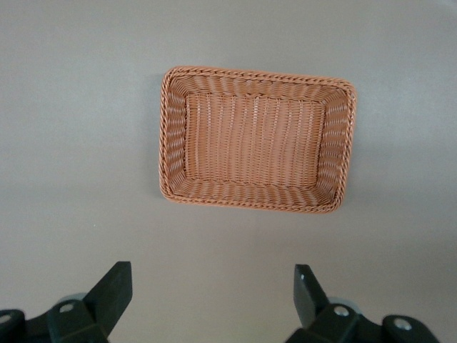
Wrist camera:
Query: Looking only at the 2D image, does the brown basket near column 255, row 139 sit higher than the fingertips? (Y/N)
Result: Y
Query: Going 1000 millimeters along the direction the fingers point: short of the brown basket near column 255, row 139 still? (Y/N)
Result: N
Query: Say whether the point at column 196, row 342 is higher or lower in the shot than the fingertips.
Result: lower
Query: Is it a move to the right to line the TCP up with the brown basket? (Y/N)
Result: Y
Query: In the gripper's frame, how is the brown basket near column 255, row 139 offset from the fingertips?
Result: 60 millimeters right / 97 millimeters up / 401 millimeters forward
